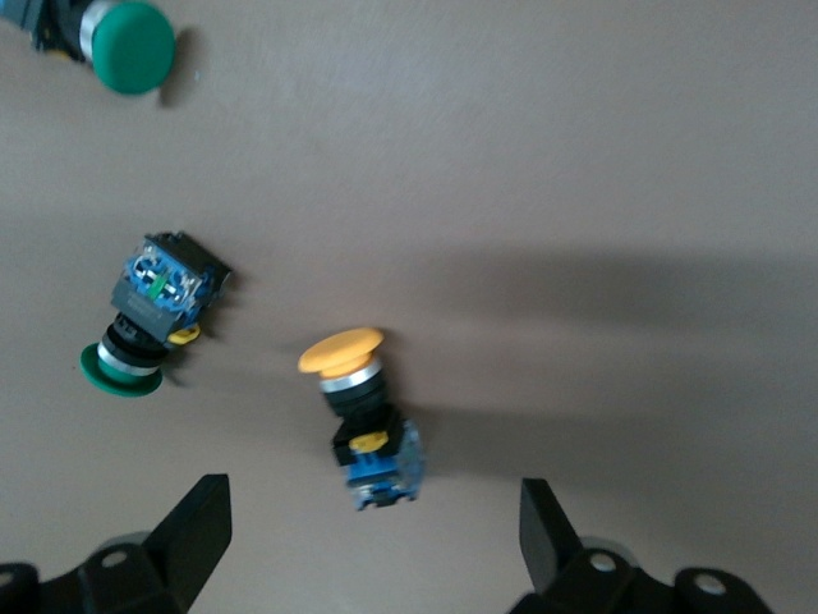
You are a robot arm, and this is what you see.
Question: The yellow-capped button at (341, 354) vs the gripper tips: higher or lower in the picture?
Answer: Higher.

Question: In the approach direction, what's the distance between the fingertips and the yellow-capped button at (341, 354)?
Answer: 49 millimetres.

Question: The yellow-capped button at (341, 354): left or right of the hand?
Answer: Left.

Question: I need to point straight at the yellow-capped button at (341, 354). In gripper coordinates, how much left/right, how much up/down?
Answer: Left 18 millimetres, up 35 millimetres.

